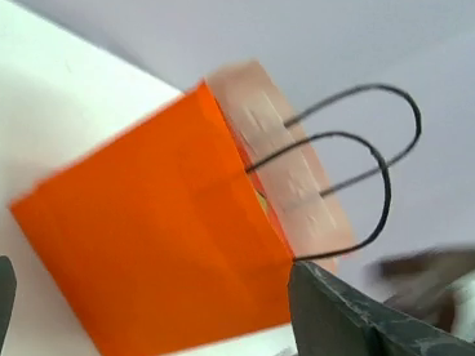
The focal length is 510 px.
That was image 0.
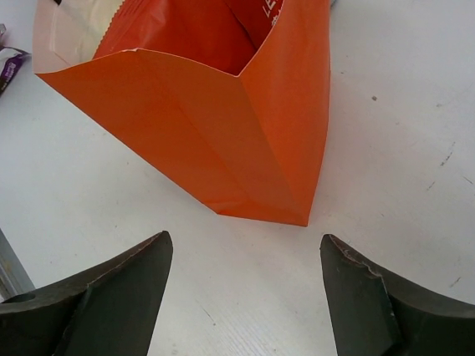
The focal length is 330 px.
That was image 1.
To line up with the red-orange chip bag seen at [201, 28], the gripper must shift left.
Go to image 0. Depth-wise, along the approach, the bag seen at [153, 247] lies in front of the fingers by 177 millimetres.
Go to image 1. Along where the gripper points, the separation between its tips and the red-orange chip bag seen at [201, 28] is 129 millimetres.
